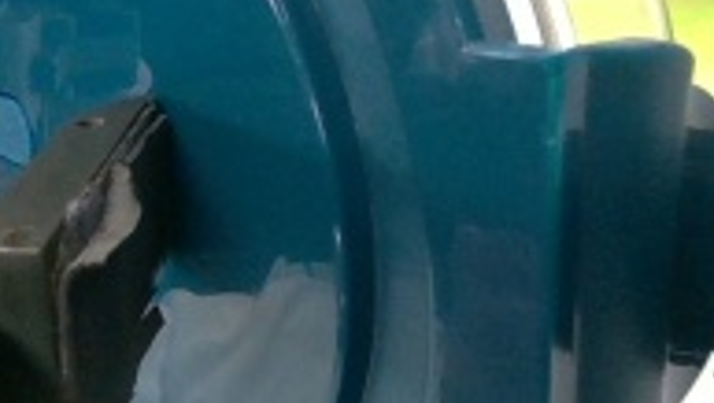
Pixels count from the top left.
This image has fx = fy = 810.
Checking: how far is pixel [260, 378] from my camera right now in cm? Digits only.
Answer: 9.5
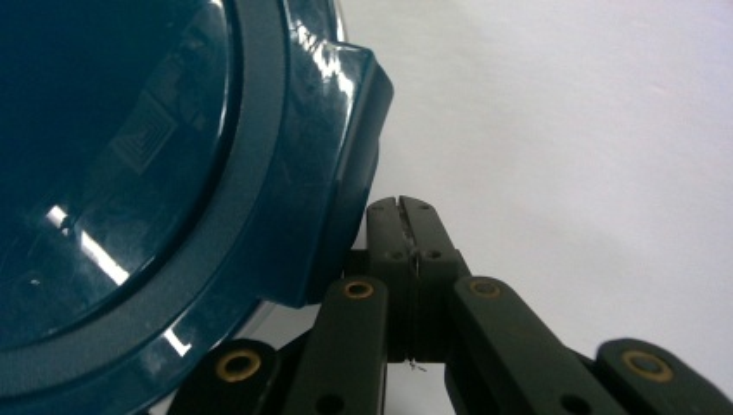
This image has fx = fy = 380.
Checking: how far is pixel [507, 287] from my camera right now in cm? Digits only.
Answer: 7.2
